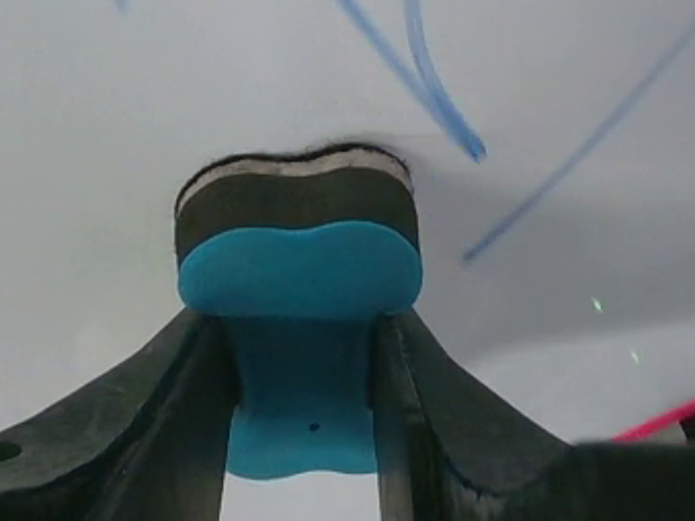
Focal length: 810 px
The camera sees the point at (425, 456) at a depth of 8 cm.
The distance from the camera to the point at (1, 161) is 13 cm.
From the lens, the point at (195, 35) is about 11 cm away.
The distance from the camera to the point at (355, 185) is 12 cm.
